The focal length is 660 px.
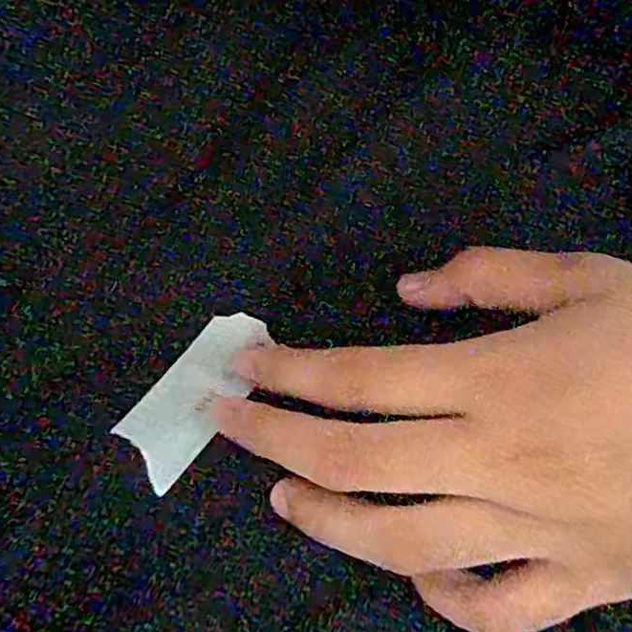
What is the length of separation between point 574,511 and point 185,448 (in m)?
0.112

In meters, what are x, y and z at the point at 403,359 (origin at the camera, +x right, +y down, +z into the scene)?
(0.024, 0.010, 0.176)

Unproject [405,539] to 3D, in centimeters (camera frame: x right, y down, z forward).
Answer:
(2.4, 5.5, 17.6)

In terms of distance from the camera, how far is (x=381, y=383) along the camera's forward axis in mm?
177

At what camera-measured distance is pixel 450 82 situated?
294 mm

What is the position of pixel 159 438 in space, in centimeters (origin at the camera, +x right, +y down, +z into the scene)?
(-4.6, 3.5, 21.2)

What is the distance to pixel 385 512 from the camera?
0.180 m

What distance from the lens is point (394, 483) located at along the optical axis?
176 mm

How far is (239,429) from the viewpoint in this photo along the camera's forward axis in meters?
0.202

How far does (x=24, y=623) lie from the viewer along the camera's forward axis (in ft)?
0.855

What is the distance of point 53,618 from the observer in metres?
0.263

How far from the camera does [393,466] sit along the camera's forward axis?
0.576 ft

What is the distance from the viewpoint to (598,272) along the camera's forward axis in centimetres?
17.7
